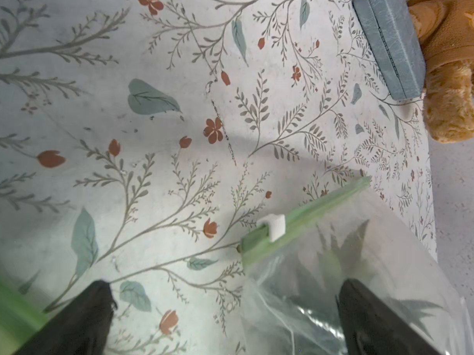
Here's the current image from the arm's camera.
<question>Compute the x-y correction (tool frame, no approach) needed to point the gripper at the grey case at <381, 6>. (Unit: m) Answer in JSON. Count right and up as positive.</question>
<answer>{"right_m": 0.170, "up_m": 0.087}</answer>
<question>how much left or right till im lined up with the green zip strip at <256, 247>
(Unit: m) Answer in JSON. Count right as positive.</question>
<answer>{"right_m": 0.017}</answer>
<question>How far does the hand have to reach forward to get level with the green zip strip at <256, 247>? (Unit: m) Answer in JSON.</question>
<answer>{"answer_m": 0.068}</answer>
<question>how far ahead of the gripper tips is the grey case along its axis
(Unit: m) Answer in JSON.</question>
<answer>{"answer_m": 0.269}</answer>
